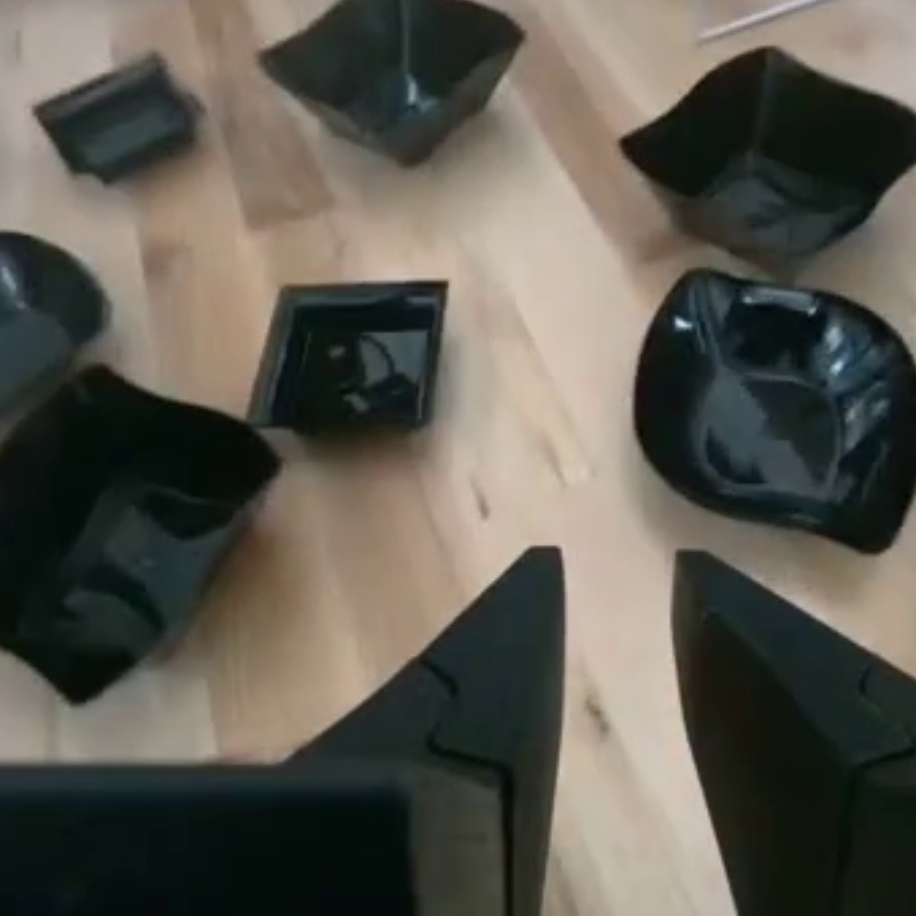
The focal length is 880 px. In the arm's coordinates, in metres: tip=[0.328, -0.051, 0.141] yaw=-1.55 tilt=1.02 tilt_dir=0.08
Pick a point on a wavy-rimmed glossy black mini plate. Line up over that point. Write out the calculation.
Wavy-rimmed glossy black mini plate: pixel (63, 566)
Going straight down, the gripper lands at: (634, 853)
Offset right in the image: about -0.168 m
Offset up in the image: about 0.081 m
Image right, in the arm's axes = (cos(yaw), sin(yaw)) = (cos(-1.55), sin(-1.55)) = (0.021, -1.000)
Image up, in the arm's axes = (-sin(yaw), cos(yaw)) = (1.000, 0.021)
Move = offset right * image right + offset up * image up = -0.168 * (0.021, -1.000) + 0.081 * (1.000, 0.021) = (0.077, 0.170) m
New position = tip + move = (0.328, -0.051) + (0.077, 0.170) = (0.405, 0.119) m
Length of the move = sqrt(0.077^2 + 0.170^2) = 0.187 m
Already lined up (within 0.02 m)? 0.187 >= 0.02, so no
